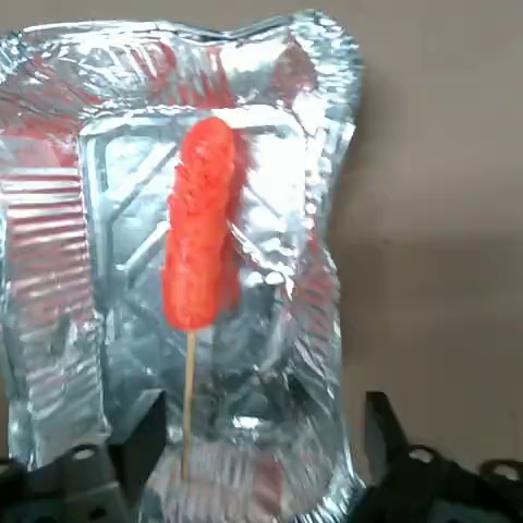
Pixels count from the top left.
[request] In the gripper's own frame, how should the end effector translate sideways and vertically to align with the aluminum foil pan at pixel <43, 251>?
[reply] left: 4.1 inches / up: 2.1 inches
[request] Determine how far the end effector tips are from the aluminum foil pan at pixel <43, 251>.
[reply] 4.9 inches
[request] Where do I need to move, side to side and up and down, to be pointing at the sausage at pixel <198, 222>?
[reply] left: 1.3 inches / up: 2.6 inches
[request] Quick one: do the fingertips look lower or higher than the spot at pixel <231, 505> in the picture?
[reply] higher
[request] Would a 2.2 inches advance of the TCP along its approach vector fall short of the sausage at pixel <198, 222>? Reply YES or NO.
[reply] NO
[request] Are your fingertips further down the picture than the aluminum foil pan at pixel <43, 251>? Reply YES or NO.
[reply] YES
